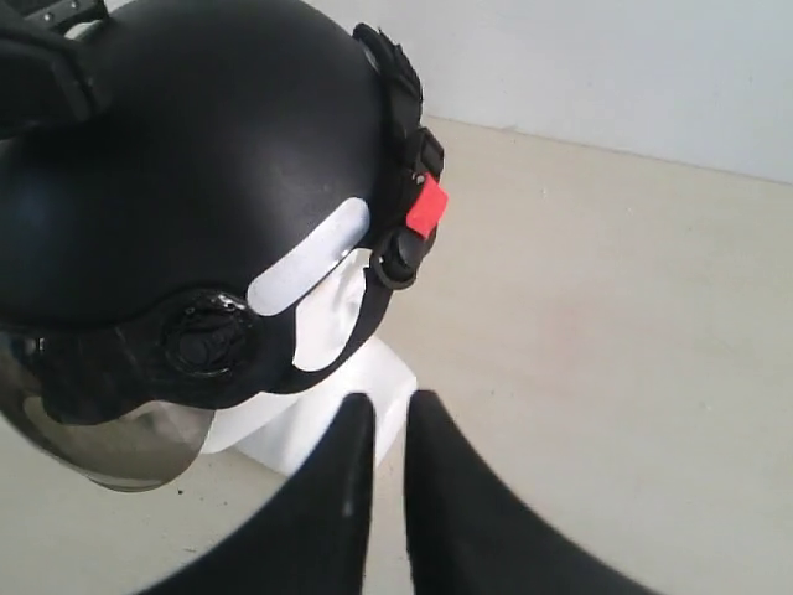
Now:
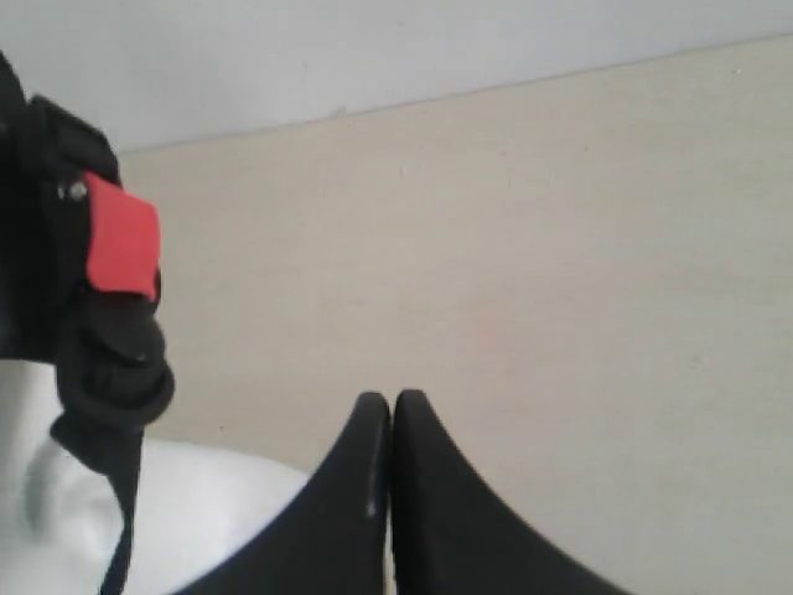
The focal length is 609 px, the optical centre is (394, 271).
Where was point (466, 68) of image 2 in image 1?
[625, 130]
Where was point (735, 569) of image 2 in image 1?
[667, 540]
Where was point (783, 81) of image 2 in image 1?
out of view
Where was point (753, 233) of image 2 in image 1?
[789, 338]
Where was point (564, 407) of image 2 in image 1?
[595, 397]
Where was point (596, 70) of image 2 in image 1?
[728, 170]
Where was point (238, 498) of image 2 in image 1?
[364, 356]
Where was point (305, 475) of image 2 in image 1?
[402, 365]
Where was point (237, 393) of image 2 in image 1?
hidden
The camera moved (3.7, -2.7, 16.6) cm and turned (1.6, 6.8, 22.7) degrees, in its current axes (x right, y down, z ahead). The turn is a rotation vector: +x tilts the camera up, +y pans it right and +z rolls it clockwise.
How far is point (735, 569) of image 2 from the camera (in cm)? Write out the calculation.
Same point in image 1: (667, 540)
Lens distortion: small
Corrected for the turn = (667, 540) rotated by (-1.6, -6.8, -22.7) degrees = (669, 438)
Parallax in y = 438 - 569 = -131 px
Pixels from centre = 438 - 271 = 167 px
Depth = (focal length * move down - pixels from centre * move ahead) / parallax = (609 * (-2.7) - 167 * 16.6) / (-131) = (-1644.3 - 2772.2) / (-131) = -4416.5 / (-131) = 33.7 cm
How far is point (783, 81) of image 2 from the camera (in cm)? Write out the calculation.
Same point in image 1: out of view, so can't triangulate
Depth ~ 52.5 cm
